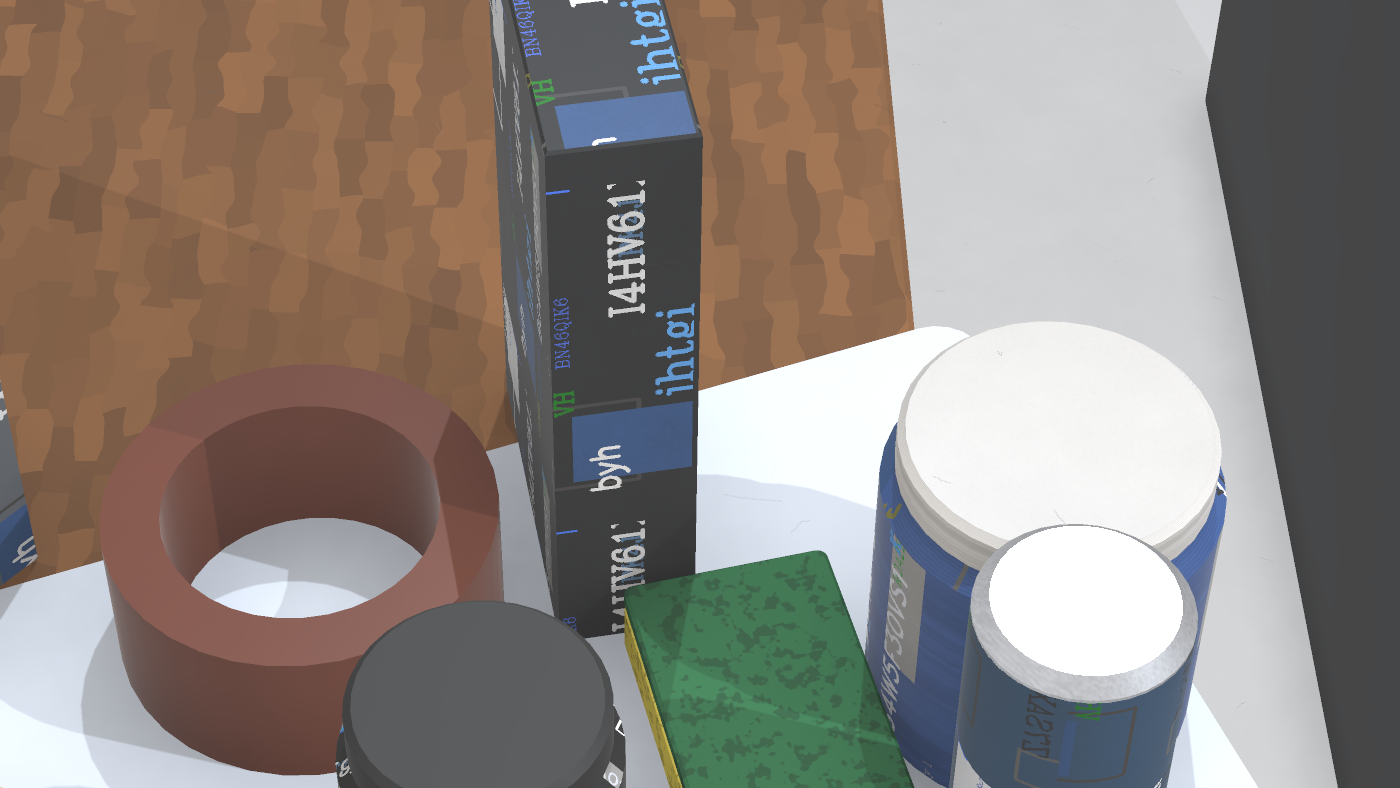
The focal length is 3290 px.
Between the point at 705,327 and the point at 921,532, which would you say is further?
the point at 705,327

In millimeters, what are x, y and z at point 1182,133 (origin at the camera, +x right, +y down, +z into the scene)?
(350, -189, 2384)

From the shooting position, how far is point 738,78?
1.086m

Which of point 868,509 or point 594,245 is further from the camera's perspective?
point 868,509

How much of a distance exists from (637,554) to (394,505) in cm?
8.1

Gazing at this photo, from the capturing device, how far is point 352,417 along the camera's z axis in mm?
919

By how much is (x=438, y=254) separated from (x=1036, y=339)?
0.795ft

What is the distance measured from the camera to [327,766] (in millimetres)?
890

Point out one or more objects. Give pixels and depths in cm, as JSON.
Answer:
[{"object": "box", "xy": [600, 291], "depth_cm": 82.3}]

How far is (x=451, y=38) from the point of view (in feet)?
3.601

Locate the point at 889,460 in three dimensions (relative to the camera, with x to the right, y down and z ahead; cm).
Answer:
(4.9, 1.7, 85.2)

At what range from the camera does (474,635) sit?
0.776 m

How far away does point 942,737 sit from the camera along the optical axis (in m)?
0.870

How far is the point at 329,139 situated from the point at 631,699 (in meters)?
0.248

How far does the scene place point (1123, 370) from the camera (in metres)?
0.851

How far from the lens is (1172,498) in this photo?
0.821 m

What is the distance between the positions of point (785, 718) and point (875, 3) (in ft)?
1.063

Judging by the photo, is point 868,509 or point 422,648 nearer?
point 422,648
